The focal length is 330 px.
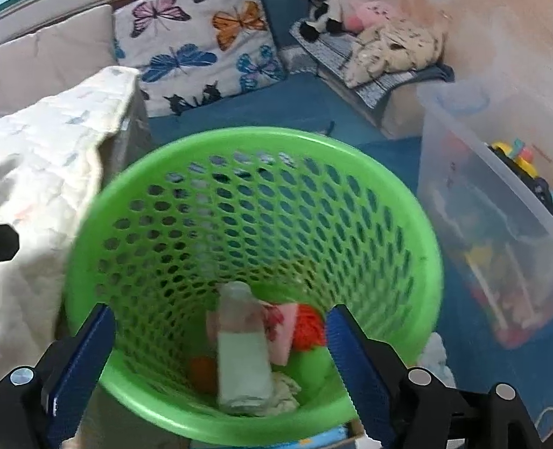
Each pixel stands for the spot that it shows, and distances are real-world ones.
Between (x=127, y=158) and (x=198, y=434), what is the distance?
0.32 meters

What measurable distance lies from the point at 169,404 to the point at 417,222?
0.20m

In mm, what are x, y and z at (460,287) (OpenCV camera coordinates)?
(323, 106, 506)

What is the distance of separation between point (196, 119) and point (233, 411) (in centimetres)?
91.5

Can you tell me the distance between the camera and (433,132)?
508 millimetres

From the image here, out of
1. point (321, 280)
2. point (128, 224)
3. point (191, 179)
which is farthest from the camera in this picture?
point (321, 280)

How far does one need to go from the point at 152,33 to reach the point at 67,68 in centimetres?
33.6

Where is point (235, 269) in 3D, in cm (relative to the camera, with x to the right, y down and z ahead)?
(-5.2, 5.8, 42.6)

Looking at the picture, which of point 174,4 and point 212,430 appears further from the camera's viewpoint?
point 174,4

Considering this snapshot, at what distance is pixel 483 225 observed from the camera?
439mm

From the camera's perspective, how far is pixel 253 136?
30.7cm

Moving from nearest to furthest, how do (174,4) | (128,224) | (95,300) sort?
(95,300) < (128,224) < (174,4)

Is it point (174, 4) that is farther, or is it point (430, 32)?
point (174, 4)

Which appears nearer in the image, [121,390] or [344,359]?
[344,359]

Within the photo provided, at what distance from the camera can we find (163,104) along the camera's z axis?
1.05m

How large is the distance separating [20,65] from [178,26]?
0.63m

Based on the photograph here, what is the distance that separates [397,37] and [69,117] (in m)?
0.81

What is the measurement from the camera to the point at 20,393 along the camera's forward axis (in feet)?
0.17

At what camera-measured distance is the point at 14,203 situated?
270mm

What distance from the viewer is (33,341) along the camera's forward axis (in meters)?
0.16

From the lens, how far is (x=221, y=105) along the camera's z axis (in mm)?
1066

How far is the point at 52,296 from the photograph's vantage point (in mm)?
191

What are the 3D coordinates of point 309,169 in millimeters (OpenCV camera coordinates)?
(32, -52, 313)
